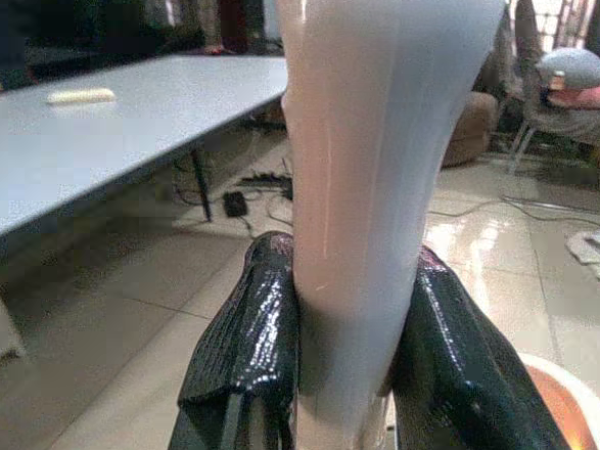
distance to the spot at pixel (580, 432) minus distance to the spot at pixel (312, 394) - 39 cm.
the spot at pixel (329, 345) depth from viewpoint - 7 cm.
measured depth of the spot at pixel (265, 304) - 6 cm.
front-most of the spot at pixel (32, 446), the spot at pixel (250, 250) - The spot at pixel (250, 250).
measured distance the spot at pixel (265, 304) to the spot at pixel (312, 394) - 3 cm.
est. distance the spot at pixel (250, 250) to the spot at pixel (32, 446) - 103 cm.
